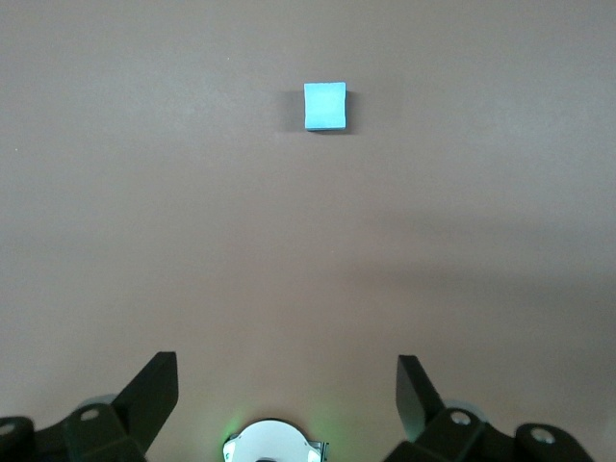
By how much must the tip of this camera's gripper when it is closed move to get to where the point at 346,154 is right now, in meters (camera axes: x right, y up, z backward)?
(0.066, 0.191, -0.432)

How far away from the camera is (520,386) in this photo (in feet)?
2.200

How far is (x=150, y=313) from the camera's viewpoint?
665 millimetres

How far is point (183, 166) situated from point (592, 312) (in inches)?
28.97

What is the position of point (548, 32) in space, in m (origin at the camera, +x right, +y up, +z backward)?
(0.351, 0.301, -0.548)

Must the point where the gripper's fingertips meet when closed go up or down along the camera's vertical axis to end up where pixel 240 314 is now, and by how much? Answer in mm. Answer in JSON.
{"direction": "down", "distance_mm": 78}

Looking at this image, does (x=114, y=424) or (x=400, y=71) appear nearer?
(x=114, y=424)

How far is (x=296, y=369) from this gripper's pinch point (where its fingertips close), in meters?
0.546

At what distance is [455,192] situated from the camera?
603 mm

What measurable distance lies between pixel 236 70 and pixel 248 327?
1.408ft

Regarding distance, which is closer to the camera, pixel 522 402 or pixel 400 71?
pixel 400 71

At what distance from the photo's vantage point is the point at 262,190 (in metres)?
0.612

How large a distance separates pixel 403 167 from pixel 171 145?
1.233 feet

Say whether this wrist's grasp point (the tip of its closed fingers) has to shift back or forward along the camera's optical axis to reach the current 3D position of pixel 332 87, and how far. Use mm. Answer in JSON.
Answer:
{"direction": "forward", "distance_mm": 358}

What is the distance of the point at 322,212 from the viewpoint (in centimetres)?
61.7

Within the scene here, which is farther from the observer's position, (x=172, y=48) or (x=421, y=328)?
(x=421, y=328)

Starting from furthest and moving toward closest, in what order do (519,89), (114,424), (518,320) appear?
(518,320) → (519,89) → (114,424)

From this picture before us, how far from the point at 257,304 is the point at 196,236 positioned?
158 millimetres

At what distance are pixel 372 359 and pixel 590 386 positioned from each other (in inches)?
15.53

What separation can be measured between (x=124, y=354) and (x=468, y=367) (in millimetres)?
627

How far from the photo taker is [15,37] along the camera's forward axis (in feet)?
1.886

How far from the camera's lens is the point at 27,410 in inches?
28.10

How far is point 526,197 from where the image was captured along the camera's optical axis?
60.0cm

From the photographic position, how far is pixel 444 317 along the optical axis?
2.124 ft

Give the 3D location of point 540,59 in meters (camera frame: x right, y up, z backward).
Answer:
(0.345, 0.265, -0.556)

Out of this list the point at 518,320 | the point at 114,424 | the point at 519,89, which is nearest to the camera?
the point at 114,424

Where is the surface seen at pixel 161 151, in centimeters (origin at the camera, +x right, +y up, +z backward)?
(-24.4, 13.6, -60.4)
